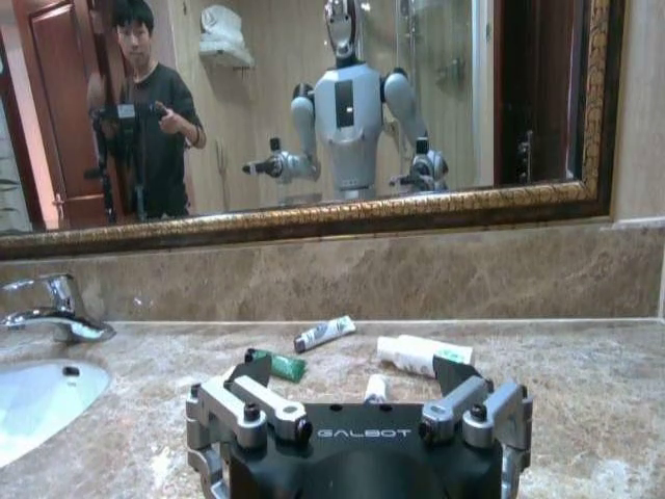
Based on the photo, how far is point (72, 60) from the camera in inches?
79.60

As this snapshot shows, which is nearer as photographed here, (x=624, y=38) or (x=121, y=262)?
(x=624, y=38)

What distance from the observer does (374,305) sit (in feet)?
2.115

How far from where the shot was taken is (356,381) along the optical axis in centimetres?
50.3

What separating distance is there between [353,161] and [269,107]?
64.01 inches

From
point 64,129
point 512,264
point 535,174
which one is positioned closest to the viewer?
point 512,264

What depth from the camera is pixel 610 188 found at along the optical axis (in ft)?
1.684

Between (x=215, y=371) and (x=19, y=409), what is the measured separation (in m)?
0.351

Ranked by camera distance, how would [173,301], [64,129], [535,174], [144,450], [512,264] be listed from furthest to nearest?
[64,129] > [535,174] > [173,301] > [512,264] > [144,450]

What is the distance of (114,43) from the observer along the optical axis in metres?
1.987

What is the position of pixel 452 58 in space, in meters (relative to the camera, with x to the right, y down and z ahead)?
(0.869, -1.102, 2.511)

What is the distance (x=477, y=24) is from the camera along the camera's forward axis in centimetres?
180.8

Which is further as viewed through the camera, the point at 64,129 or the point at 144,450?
the point at 64,129

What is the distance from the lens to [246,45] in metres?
2.687

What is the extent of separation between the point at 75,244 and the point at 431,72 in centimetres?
245.4

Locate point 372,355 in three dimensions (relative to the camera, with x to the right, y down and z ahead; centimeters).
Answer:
(6.0, 12.1, 55.6)

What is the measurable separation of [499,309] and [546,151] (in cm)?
88.4

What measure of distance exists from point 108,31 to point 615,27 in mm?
2408

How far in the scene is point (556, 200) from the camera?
536 mm

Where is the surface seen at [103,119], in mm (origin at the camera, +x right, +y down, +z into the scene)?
(-1046, -463, 1513)

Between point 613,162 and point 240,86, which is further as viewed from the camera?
point 240,86

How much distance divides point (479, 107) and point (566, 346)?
1.558 meters

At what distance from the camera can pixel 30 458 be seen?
1.446 feet
